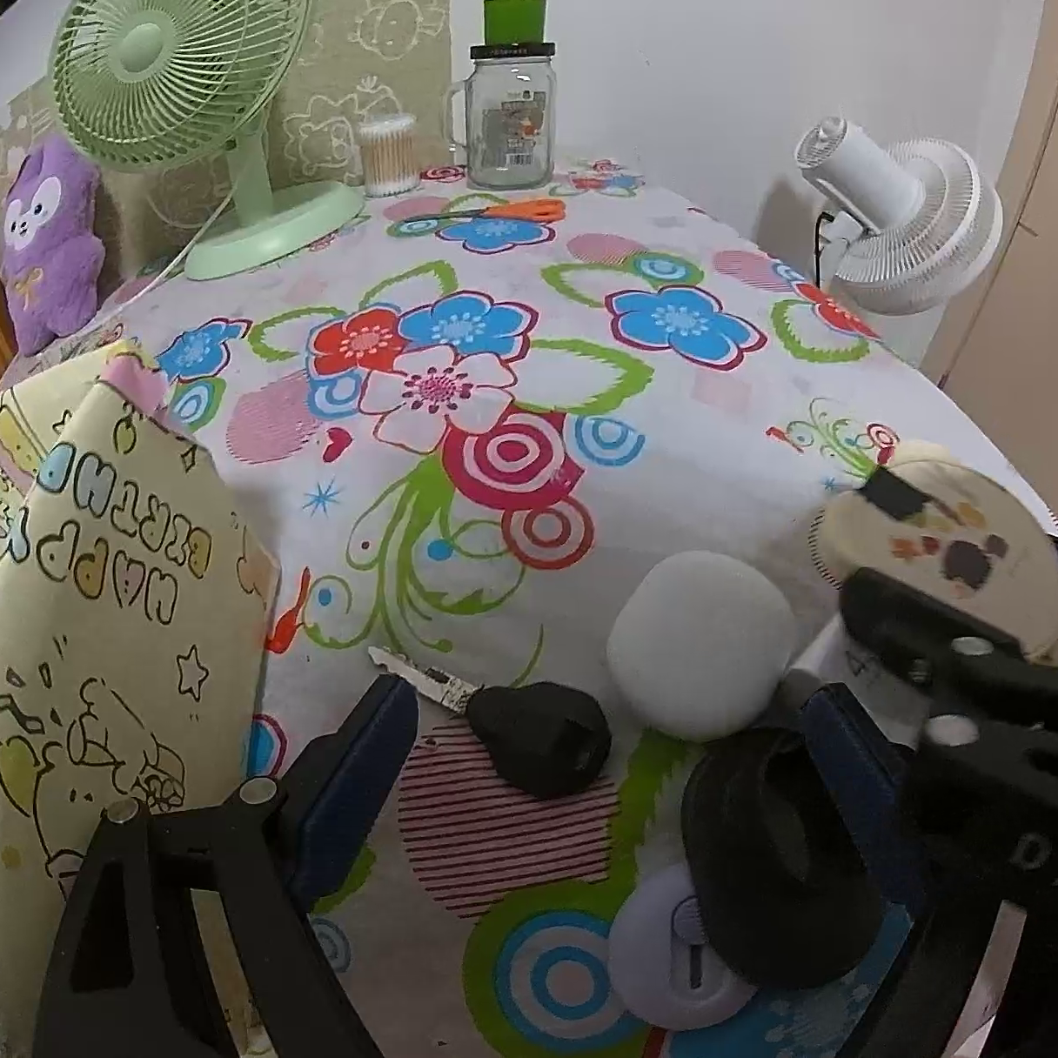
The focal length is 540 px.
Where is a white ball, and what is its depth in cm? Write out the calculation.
Pixel: (700, 643)
Edges: (623, 607), (777, 684)
Span in pixels = sqrt((777 - 623)**2 + (684 - 607)**2) = 172 px
True span ~ 4.6 cm
Distance from the camera = focal length * true span / span in pixels = 540 * 4.6 / 172 = 14.4 cm
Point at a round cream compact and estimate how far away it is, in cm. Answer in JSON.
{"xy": [928, 521], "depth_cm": 13.0}
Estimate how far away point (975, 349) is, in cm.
94.1
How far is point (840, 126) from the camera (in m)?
0.452
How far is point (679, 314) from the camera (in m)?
0.267
